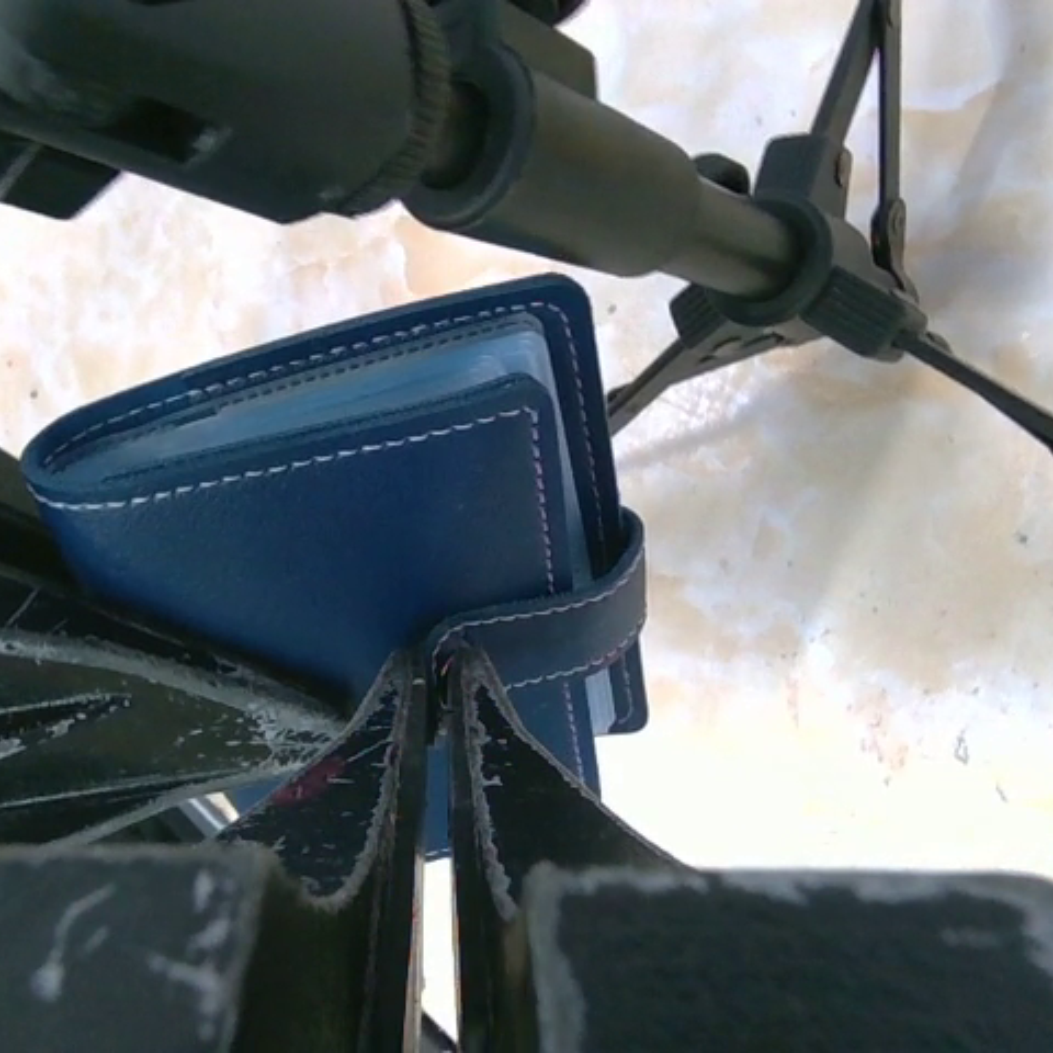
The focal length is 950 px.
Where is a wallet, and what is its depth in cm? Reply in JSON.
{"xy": [332, 499], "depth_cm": 12.4}
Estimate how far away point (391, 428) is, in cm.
11.9
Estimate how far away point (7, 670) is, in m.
0.130
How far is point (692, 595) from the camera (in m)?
0.253
